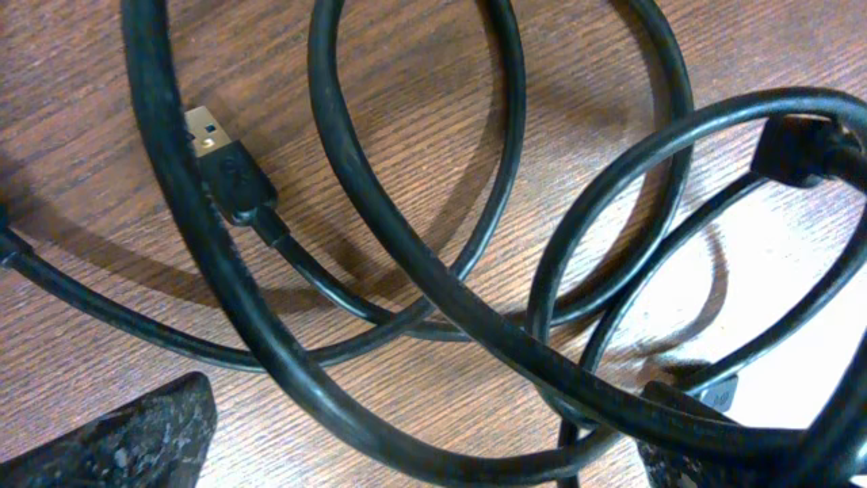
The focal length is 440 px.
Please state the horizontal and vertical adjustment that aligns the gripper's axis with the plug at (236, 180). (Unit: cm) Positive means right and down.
-5.2, -3.6
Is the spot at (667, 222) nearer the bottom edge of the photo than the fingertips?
no
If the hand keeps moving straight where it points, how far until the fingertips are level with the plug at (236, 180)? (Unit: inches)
1.6
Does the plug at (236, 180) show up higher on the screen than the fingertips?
yes
